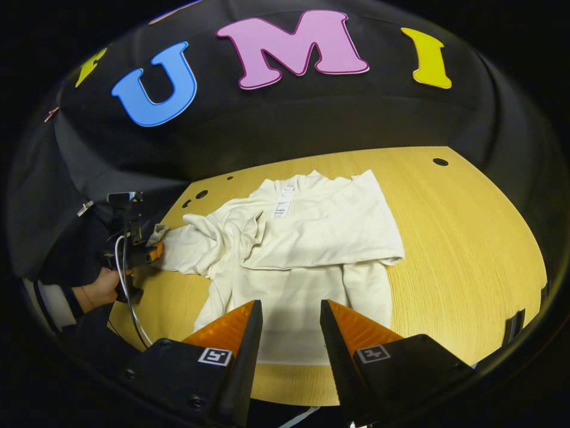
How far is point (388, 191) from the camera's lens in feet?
1.393

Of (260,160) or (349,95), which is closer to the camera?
(349,95)

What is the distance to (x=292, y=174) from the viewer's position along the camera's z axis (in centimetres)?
61.0

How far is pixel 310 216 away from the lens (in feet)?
1.328

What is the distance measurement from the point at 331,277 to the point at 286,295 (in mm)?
80

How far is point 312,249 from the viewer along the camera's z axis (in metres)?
0.322

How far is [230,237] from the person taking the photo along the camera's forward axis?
1.319ft

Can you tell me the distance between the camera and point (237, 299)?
0.894ft

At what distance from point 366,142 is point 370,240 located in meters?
0.487

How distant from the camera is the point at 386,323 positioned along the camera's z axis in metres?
0.192

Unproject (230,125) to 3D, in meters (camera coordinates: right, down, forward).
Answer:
(-0.174, -0.318, 0.526)

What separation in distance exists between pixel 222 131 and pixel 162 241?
1.448 ft

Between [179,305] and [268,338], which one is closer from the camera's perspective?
[268,338]

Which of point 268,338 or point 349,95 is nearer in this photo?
point 268,338

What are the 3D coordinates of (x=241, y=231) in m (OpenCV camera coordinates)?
(-0.095, 0.044, 0.411)

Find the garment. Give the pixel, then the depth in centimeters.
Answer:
[292, 297], 27.5 centimeters

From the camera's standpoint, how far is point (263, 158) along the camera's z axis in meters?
0.656

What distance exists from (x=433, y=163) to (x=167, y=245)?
0.895 m
